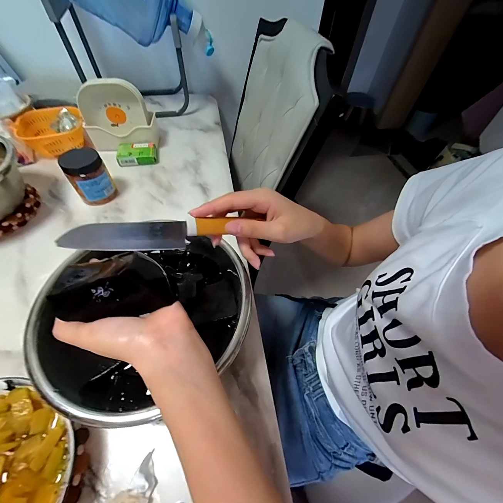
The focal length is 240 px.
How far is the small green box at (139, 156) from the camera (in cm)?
60.7
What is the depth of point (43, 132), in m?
0.574
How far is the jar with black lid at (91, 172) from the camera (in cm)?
48.5
